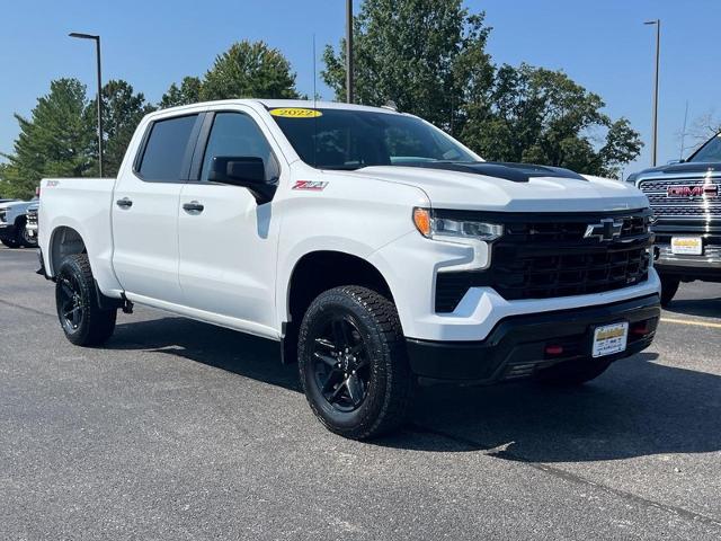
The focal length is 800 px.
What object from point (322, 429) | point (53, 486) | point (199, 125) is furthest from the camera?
point (199, 125)

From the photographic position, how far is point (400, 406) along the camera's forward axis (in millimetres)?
4055

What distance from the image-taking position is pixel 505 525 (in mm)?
3219

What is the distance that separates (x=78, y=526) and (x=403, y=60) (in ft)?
158

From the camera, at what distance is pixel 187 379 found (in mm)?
5746

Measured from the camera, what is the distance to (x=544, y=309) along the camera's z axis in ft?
12.8

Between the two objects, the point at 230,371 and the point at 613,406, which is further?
the point at 230,371

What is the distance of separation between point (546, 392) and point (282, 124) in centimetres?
244

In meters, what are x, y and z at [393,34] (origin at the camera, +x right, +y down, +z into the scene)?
(2.05, -14.56, 49.56)

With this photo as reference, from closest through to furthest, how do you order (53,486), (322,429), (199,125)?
(53,486)
(322,429)
(199,125)

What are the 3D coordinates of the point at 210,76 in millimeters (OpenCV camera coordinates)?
(-11223, -14502, 59938)

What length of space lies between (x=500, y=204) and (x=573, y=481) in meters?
1.32

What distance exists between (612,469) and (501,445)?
0.59 meters

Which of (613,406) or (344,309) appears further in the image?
(613,406)

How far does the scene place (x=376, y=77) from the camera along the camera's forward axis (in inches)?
1959

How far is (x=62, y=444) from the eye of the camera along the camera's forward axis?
4.30 m

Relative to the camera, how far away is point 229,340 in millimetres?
7145

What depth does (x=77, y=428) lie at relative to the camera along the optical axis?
4578 mm

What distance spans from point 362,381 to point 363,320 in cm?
39

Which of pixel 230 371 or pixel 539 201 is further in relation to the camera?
pixel 230 371

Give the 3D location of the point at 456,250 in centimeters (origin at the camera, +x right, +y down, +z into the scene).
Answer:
(45, -9, 376)

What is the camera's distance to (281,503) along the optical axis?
136 inches

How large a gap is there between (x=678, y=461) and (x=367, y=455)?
154 cm
